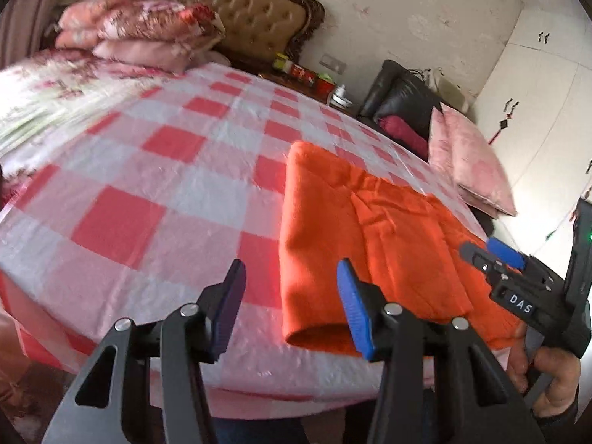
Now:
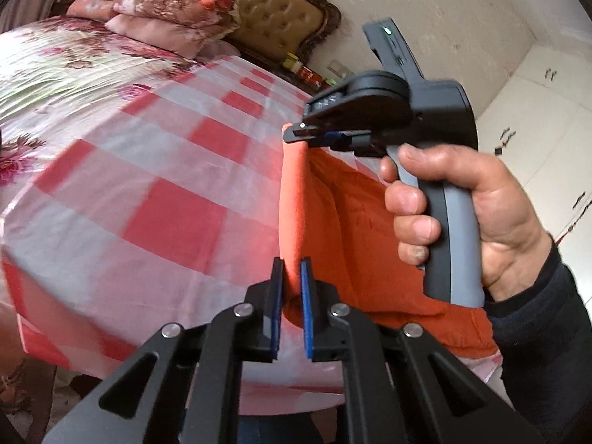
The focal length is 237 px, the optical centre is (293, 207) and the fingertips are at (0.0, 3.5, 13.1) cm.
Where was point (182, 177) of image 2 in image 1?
[129, 183]
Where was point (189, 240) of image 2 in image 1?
[125, 238]
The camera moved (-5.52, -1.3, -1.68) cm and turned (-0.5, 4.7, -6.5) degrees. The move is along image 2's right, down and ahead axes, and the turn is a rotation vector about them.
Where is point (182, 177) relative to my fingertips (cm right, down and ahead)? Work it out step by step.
In image 1: (129, 183)
Lens distortion: too large to triangulate
Depth by eye ≈ 15.4 cm
Right of the camera ≈ -7.9 cm
Down from the camera ≈ -2.1 cm
From the fingertips = (right, down, depth) − fingertips = (-7.9, -2.1, 15.4) − (0.0, 3.5, 13.1) = (-7.9, -5.6, 2.3) cm
Between the fingers? no
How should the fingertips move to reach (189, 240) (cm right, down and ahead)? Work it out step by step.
In image 1: (125, 238)
Lens distortion: too large to triangulate
Depth by eye ≈ 12.8 cm
Right of the camera ≈ -6.1 cm
Down from the camera ≈ 1.9 cm
From the fingertips = (right, down, depth) − fingertips = (-6.1, 1.9, 12.8) − (0.0, 3.5, 13.1) = (-6.1, -1.6, -0.3) cm
Between the fingers? no
